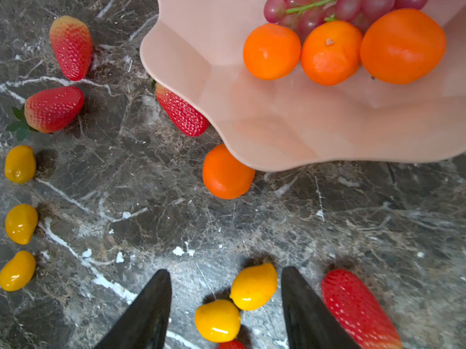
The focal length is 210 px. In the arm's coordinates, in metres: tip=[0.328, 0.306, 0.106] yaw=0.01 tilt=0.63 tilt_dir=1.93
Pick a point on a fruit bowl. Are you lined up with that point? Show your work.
Fruit bowl: at (287, 123)
Where the gripper would land, going straight down: (251, 232)
Gap right in the picture ≈ 0.032 m
Gap up in the picture ≈ 0.081 m
Picture right, in the arm's axes = (cos(yaw), sin(yaw)) = (cos(0.01), sin(0.01)) = (1.000, 0.010)
Picture up, in the arm's axes = (-sin(yaw), cos(yaw)) = (-0.010, 1.000)
Move = gap right * picture right + gap up * picture up = 0.032 * (1.000, 0.010) + 0.081 * (-0.010, 1.000) = (0.031, 0.081) m
New position = tip + move = (0.328, 0.306) + (0.031, 0.081) = (0.359, 0.387) m
Distance to move = sqrt(0.031^2 + 0.081^2) = 0.087 m
Lined up (within 0.02 m)? 0.087 >= 0.02, so no
